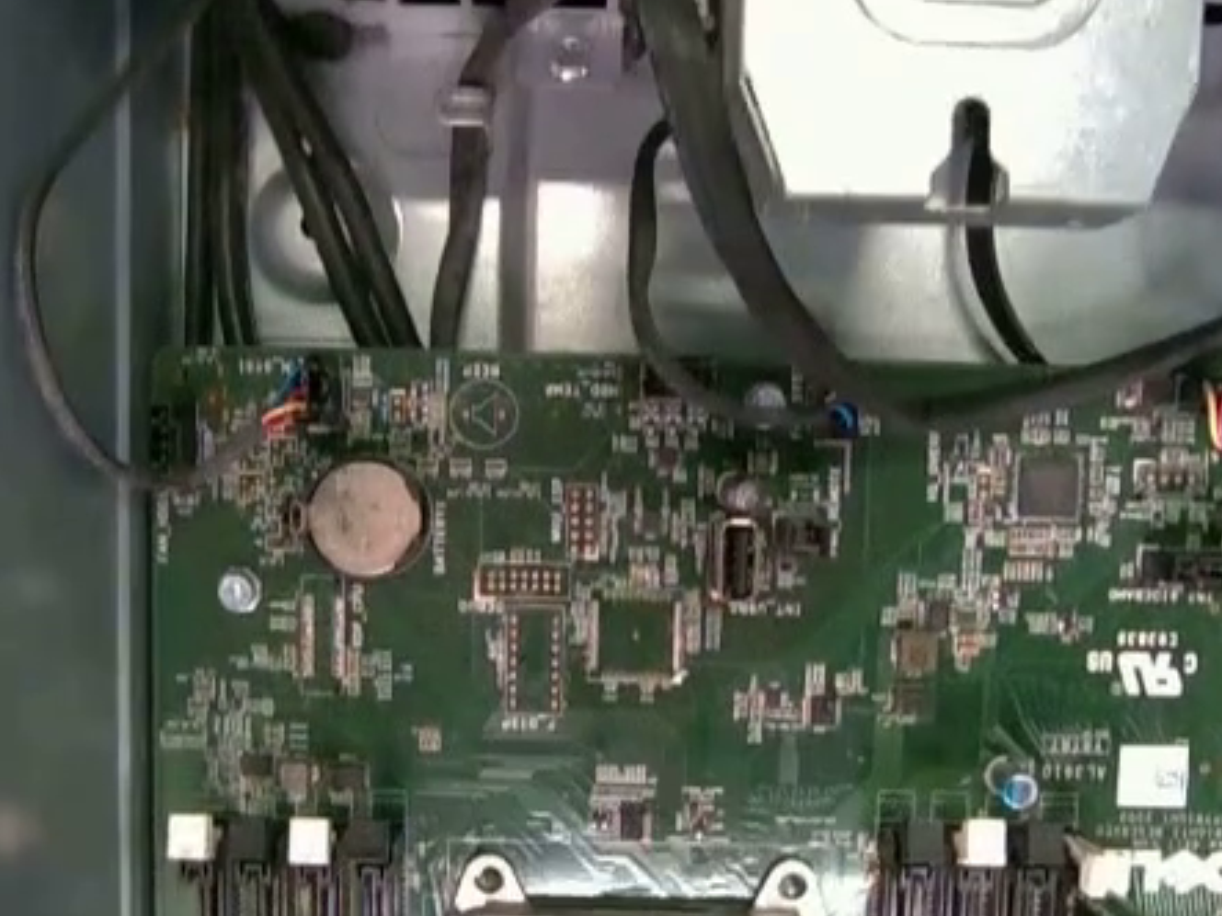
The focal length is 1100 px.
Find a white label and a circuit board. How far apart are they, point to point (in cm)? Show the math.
White label: pixel (1154, 768), depth ≈ 20.1 cm
Circuit board: pixel (602, 635), depth ≈ 20.0 cm
Difference across the image ≈ 10.5 cm
Depth difference = 20.1 - 20.0 = 0.1 cm
Distance = √(difference across the image² + depth difference²) = √(10.5² + 0.1²) = 10.5 cm
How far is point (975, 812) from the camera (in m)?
0.202
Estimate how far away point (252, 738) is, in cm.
20.1
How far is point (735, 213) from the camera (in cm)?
12.7
